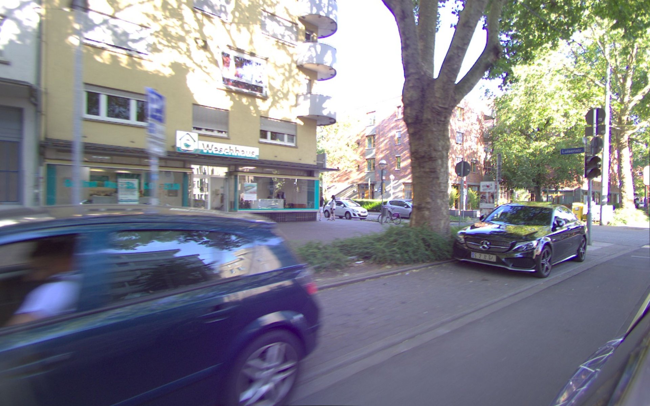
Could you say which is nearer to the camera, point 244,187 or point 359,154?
point 244,187

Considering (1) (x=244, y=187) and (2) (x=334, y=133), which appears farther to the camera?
(2) (x=334, y=133)

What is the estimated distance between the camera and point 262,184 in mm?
23081

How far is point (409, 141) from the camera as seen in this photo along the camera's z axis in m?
8.46

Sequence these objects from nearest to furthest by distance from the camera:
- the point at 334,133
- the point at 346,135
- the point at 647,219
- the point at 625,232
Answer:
the point at 625,232 < the point at 647,219 < the point at 334,133 < the point at 346,135

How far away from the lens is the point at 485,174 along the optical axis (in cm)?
4497

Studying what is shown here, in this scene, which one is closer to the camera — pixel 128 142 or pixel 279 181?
pixel 128 142

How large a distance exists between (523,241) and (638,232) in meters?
13.6

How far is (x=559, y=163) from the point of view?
3586 centimetres

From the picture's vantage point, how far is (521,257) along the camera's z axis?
654cm

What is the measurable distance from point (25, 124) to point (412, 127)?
12.9 meters

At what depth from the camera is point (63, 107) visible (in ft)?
40.6

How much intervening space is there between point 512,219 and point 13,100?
16.1 meters

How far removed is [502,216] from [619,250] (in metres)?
4.51

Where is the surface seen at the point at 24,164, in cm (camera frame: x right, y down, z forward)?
(-1017, -113, 1156)

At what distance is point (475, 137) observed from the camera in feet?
143

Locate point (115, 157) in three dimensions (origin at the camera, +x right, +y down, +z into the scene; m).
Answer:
(-9.39, -1.85, 15.42)

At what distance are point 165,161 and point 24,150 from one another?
6.08 metres

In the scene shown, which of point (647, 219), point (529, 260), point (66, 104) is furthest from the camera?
point (647, 219)

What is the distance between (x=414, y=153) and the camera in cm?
839

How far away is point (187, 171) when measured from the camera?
1523 cm

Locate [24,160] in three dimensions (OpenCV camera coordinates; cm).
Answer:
(-1018, -128, 1156)

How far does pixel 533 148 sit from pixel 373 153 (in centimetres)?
1896
